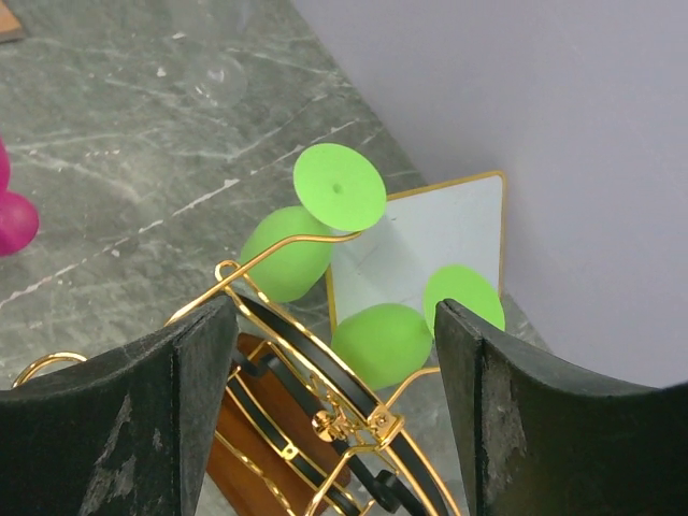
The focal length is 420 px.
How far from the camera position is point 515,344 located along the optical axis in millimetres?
98

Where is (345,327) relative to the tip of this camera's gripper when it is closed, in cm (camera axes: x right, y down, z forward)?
(-0.3, 5.6, 27.9)

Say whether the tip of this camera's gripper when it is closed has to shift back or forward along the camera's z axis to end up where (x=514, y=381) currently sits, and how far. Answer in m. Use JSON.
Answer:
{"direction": "back", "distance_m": 0.073}

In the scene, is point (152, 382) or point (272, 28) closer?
point (152, 382)

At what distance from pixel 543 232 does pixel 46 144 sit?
636mm

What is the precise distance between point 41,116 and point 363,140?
0.424 meters

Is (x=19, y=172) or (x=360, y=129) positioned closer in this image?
(x=19, y=172)

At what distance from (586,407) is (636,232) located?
55.2cm

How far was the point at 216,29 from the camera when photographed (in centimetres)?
62.2

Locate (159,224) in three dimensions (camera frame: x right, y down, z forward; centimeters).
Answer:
(-22.9, -3.7, 50.0)

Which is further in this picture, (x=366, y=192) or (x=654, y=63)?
(x=654, y=63)

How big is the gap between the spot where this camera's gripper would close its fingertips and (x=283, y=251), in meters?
0.223

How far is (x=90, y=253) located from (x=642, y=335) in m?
0.696

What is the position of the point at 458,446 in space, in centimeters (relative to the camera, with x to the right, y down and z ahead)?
(3.0, 5.4, 11.9)

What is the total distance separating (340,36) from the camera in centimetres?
67.0

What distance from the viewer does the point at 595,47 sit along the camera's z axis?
1.441 feet

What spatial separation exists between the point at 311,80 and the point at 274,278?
0.407 meters

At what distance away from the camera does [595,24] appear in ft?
1.407

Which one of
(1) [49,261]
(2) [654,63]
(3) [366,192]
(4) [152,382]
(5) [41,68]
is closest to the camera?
(4) [152,382]

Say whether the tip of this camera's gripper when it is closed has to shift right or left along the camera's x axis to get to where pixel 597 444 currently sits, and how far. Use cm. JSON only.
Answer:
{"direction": "right", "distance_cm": 3.5}

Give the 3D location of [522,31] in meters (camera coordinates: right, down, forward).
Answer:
(0.196, -0.256, 0.481)

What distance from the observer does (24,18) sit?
20.02 inches

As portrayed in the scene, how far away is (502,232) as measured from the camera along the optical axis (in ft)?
2.016

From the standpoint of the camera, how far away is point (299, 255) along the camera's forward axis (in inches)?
14.46

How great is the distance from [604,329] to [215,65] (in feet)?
2.220

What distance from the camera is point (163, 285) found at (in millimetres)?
481

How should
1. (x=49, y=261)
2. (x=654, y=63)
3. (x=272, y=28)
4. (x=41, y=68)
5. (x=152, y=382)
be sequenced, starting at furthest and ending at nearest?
(x=272, y=28)
(x=41, y=68)
(x=49, y=261)
(x=654, y=63)
(x=152, y=382)
